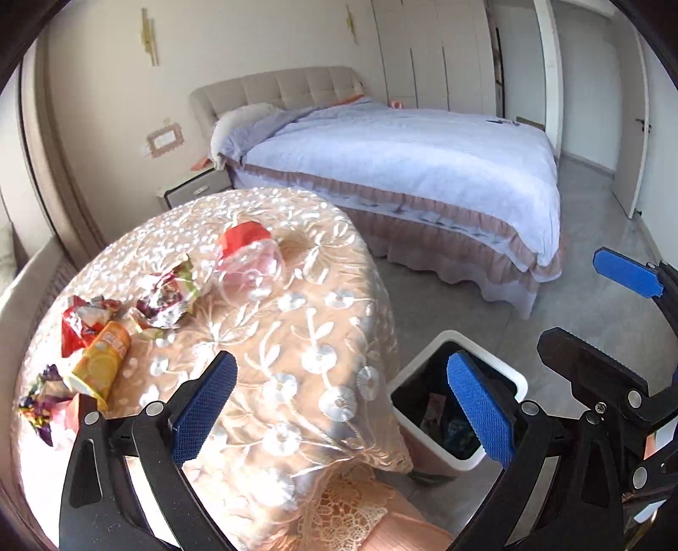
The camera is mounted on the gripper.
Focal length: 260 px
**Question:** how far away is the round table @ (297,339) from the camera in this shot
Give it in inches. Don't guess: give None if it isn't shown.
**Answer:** About 7.6 inches

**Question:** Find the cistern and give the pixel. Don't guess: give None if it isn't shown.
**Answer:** None

